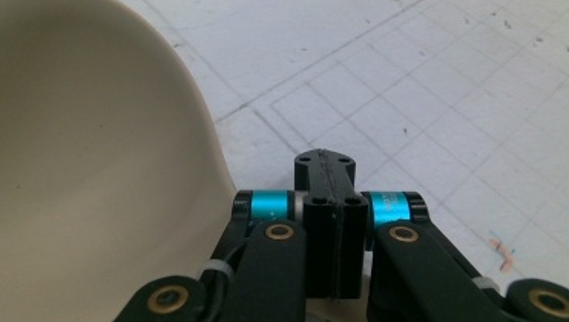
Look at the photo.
Which one is more distant from the lens: the spot at pixel (562, 36) or the spot at pixel (494, 158)?
Answer: spot at pixel (562, 36)
What's the depth to the spot at pixel (470, 144)? In cm, please.
Answer: 12.8
Is the spot at pixel (332, 63) nearer to the camera than the spot at pixel (517, 151), or the other way round?
Answer: spot at pixel (517, 151)
Could you estimate how far the spot at pixel (388, 11) is from the camera? In cm, please.
Answer: 17.0
How much distance separates the camera from the spot at pixel (215, 48)? In cm, please.
Answer: 15.2
Estimate the distance that separates the spot at pixel (332, 63) and the spot at pixel (517, 151). In cm, please.
Answer: 8.3
